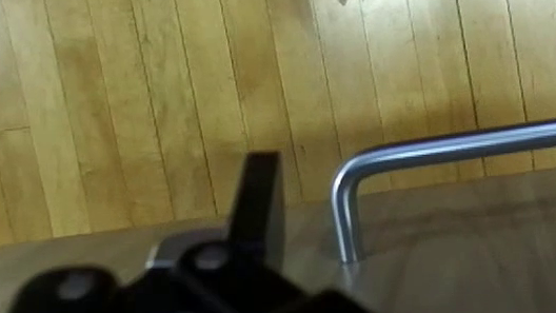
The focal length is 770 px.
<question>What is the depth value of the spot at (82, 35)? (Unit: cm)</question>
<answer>About 100.8 cm from the camera.</answer>
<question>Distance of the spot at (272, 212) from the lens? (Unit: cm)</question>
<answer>I'd say 13.4 cm.</answer>
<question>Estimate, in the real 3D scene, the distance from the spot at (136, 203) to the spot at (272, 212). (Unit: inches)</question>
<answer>36.3 in</answer>
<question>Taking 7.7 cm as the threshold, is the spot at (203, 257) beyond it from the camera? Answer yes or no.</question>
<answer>yes</answer>
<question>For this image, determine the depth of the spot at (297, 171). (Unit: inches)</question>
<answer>The camera is 38.4 in from the spot at (297, 171).</answer>
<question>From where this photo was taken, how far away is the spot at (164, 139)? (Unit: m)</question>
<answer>1.010 m from the camera.</answer>
